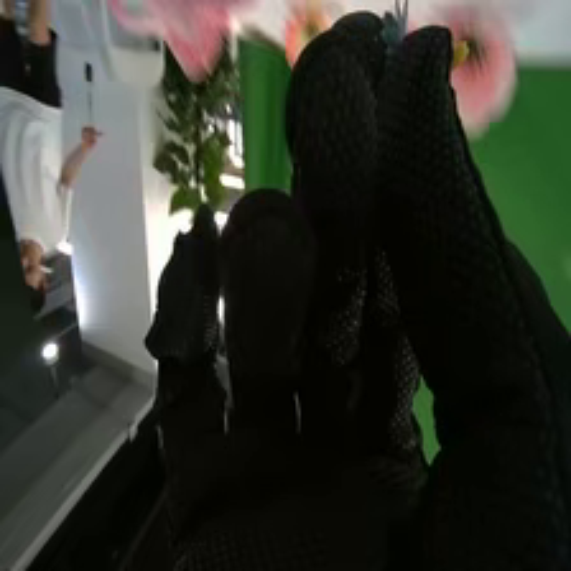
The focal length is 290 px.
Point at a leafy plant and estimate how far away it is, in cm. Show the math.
Pixel: (192, 151)
Edge pixels: (164, 125), (225, 131)
Apparent size = sqrt((225 - 164)^2 + (131 - 125)^2) = 61 px
Actual size ≈ 59.4 cm
Depth = focal length * actual size / apparent size = 290 * 59.4 / 61 = 282.4 cm
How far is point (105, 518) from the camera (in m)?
2.551
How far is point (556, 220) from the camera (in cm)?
98.4
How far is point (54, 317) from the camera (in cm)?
361.5
